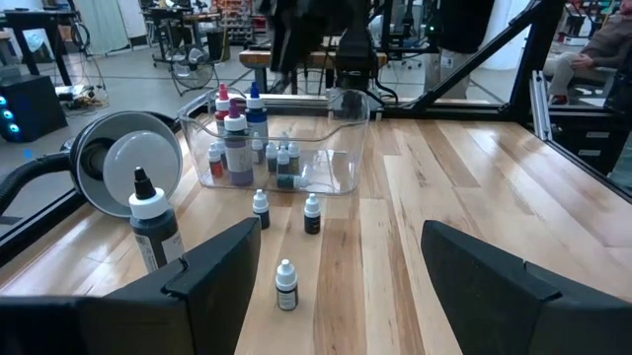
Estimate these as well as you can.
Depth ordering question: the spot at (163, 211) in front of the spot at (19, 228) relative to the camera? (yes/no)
Yes
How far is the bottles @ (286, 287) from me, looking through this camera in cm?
26.4 cm
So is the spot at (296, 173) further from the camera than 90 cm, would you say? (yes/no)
No
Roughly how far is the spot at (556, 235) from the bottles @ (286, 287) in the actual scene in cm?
31.8 cm
